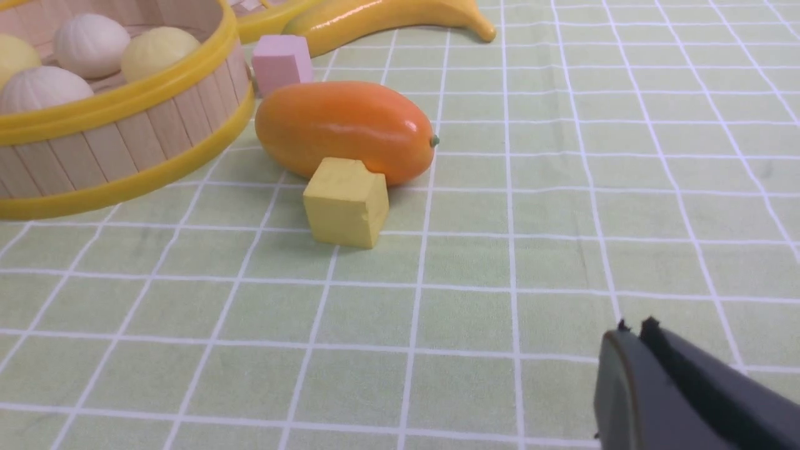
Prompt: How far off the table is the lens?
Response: 223 mm

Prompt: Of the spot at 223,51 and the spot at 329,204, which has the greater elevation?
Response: the spot at 223,51

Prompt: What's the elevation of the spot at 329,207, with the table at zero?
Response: 27 mm

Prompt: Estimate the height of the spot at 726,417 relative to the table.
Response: 149 mm

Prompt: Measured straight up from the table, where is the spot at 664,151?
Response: 0 mm

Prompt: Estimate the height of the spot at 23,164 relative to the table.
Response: 39 mm

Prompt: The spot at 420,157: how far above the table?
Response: 29 mm

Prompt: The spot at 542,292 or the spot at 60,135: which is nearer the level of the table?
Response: the spot at 542,292

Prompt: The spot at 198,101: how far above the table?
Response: 40 mm

